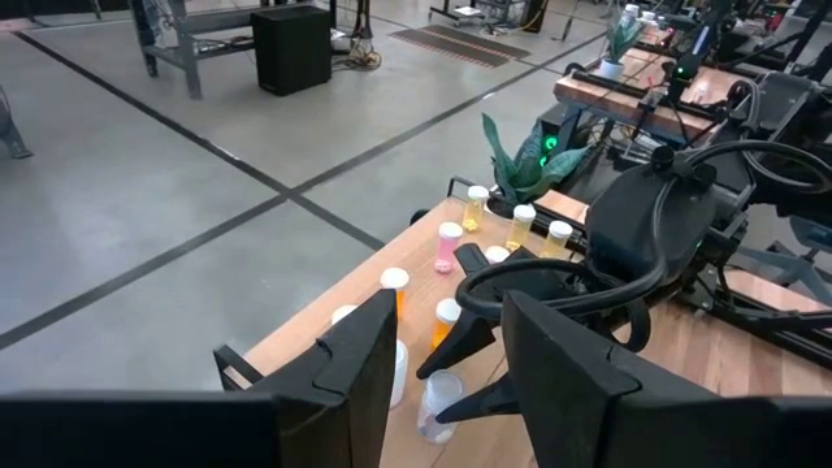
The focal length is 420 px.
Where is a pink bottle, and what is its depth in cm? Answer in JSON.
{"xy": [449, 228], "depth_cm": 48.9}
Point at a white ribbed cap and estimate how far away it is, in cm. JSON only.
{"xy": [477, 193], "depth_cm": 55.9}
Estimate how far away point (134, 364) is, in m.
1.43
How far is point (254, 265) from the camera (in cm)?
186.1
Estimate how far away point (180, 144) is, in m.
2.57
